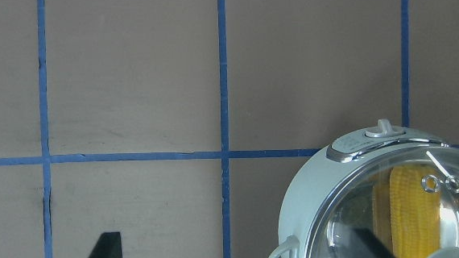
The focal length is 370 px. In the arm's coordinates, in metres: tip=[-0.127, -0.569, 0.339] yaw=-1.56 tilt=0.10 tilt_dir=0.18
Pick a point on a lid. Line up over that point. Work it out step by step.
Lid: at (400, 196)
Where the gripper would land: (217, 146)
Error right in the image ≈ 0.202 m
Error up in the image ≈ -0.046 m
Image right, in the arm's axes = (cos(yaw), sin(yaw)) = (cos(-1.56), sin(-1.56)) = (0.011, -1.000)
Image up, in the arm's axes = (-sin(yaw), cos(yaw)) = (1.000, 0.011)
Move = error right · image right + error up · image up = 0.202 · (0.011, -1.000) + (-0.046) · (1.000, 0.011) = (-0.044, -0.203) m
Target = tip + move = (-0.127, -0.569) + (-0.044, -0.203) = (-0.171, -0.772) m
Distance to move = √((-0.044)² + (-0.203)²) = 0.208 m
Lined up before moving (within 0.02 m)? 0.208 ≥ 0.02, so no
